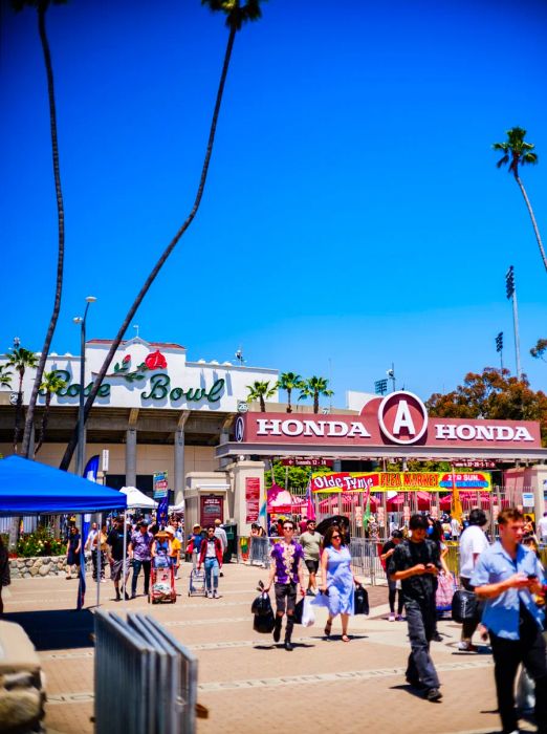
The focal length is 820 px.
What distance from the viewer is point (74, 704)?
8039mm

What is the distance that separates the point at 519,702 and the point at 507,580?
60.9 inches

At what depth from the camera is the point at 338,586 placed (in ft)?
38.5

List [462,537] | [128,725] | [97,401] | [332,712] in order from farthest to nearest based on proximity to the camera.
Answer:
[97,401] → [462,537] → [332,712] → [128,725]

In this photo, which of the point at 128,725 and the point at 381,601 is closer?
the point at 128,725

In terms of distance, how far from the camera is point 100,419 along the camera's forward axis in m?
63.9

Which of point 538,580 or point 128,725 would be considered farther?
point 538,580

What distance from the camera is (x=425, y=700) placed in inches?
315

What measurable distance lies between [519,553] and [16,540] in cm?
2237

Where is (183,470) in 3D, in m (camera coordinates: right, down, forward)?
(-7.20, 8.29, 66.06)

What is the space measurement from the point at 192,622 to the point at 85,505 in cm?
316

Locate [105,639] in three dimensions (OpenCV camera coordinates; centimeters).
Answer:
(-123, 198, 599)

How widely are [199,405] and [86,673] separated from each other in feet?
182

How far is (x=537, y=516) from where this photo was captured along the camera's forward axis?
125 ft

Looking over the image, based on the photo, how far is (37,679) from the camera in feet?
19.2

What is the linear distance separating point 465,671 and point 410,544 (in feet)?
5.92

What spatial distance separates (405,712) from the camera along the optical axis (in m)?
7.56

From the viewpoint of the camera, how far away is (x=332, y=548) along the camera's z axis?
1186 cm

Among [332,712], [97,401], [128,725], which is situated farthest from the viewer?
[97,401]

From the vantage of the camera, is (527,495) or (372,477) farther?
(372,477)

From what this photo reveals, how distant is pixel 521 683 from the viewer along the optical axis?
7.20 m

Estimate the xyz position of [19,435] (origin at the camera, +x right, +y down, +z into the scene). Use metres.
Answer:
(-18.75, 5.06, 60.69)

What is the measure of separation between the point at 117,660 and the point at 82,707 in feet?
9.51
